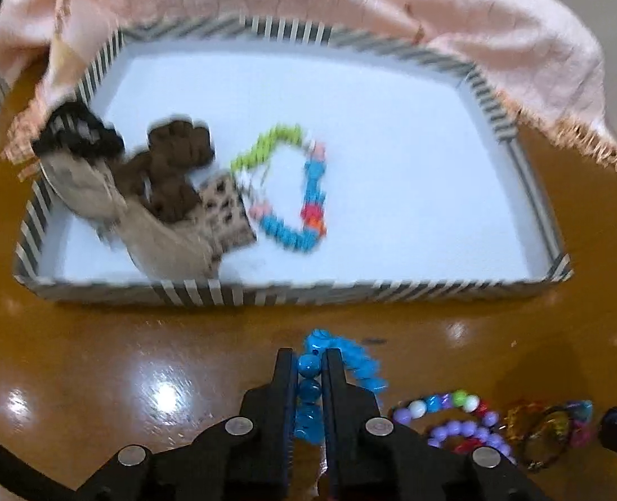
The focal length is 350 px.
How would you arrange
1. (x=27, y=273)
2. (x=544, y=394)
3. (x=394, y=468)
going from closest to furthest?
(x=394, y=468)
(x=27, y=273)
(x=544, y=394)

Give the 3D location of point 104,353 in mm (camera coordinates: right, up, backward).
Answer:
(-106, -52, -152)

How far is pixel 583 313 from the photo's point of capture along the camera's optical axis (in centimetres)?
21.9

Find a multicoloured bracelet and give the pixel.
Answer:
(294,225)

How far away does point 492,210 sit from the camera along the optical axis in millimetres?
240

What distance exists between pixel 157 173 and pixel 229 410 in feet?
0.432

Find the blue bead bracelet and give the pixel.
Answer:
[356,363]

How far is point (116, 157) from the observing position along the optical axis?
182 millimetres

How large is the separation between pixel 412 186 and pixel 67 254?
228 millimetres

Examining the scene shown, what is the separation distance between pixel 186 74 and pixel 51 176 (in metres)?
0.149

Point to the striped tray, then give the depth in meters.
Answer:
[289,294], 0.159 meters

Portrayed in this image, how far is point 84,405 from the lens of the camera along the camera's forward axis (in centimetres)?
13.7

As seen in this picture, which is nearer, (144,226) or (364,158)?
(144,226)

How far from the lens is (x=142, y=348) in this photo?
0.158m

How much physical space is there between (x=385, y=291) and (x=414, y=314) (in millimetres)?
40

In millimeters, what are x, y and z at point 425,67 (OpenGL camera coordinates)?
(110, 176, -285)

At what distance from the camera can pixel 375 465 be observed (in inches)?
2.67

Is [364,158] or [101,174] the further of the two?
[364,158]

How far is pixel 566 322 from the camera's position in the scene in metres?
0.211

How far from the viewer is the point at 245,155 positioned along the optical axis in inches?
8.33
